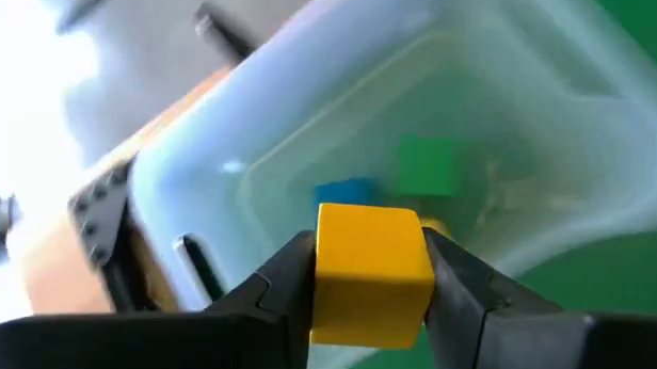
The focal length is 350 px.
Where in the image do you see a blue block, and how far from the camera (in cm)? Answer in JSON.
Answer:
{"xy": [348, 192], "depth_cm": 20.4}

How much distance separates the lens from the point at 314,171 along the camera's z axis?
0.226 metres

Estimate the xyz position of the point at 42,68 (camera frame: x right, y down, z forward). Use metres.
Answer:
(-0.266, -0.108, 0.324)

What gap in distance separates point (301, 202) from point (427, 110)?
9.7 centimetres

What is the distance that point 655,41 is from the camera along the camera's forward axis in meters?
0.170

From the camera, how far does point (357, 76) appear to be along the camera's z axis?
0.219 m

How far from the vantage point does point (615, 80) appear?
174mm

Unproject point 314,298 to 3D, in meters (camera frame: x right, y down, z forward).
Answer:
(-0.004, 0.029, 0.088)

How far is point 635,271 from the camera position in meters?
0.168

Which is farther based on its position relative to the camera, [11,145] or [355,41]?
[11,145]

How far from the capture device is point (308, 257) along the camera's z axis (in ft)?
0.280

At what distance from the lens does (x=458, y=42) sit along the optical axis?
0.657ft

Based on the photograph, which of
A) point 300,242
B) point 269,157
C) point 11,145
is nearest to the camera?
point 300,242

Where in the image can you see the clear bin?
(204, 162)

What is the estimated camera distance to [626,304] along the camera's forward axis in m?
0.169

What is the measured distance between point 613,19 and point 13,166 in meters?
0.473

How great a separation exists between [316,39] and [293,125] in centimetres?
5.6

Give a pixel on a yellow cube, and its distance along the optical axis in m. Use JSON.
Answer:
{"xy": [371, 272], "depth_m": 0.084}

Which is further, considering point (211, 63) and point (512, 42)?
point (211, 63)

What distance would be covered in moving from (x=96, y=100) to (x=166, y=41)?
85 mm

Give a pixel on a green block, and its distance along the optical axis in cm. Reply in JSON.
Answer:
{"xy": [427, 166], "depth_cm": 19.4}
